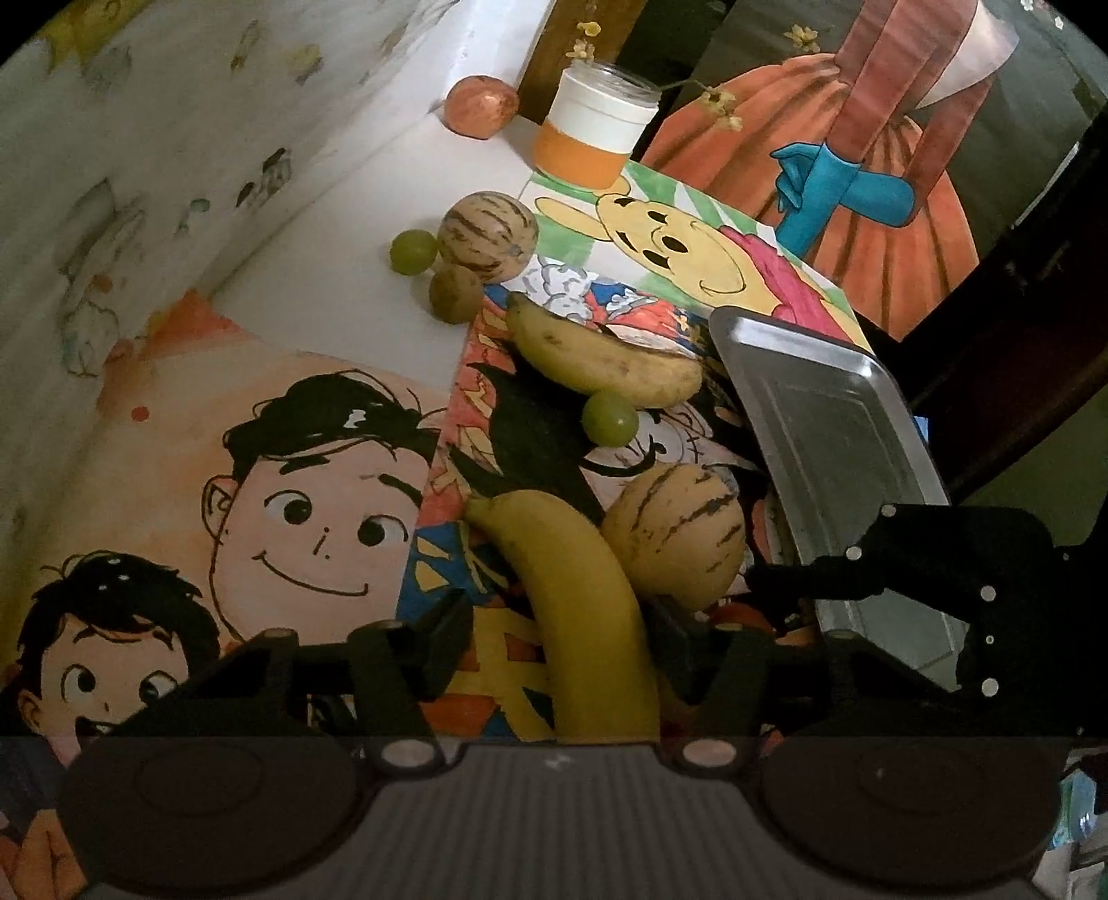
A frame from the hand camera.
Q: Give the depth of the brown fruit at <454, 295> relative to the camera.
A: 221 mm
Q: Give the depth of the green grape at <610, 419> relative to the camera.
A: 216 mm
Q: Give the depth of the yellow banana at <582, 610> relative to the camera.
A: 145 mm
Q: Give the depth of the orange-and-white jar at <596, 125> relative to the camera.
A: 323 mm
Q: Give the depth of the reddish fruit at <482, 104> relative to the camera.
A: 337 mm
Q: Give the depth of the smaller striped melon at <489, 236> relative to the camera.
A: 227 mm
